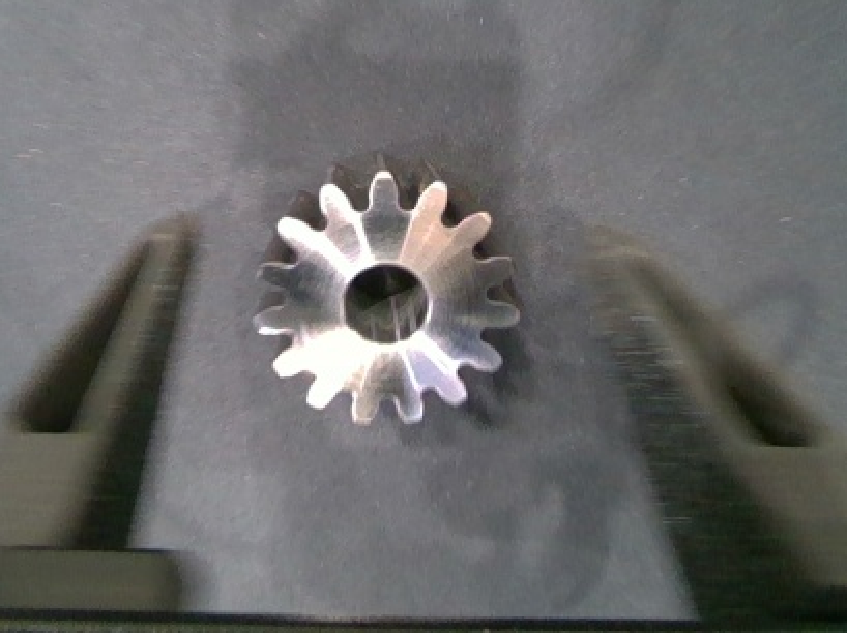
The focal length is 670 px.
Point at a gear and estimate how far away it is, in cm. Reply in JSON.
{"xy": [384, 315], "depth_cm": 13.0}
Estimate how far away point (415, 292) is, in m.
0.128
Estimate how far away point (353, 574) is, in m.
0.178
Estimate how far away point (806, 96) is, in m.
0.142
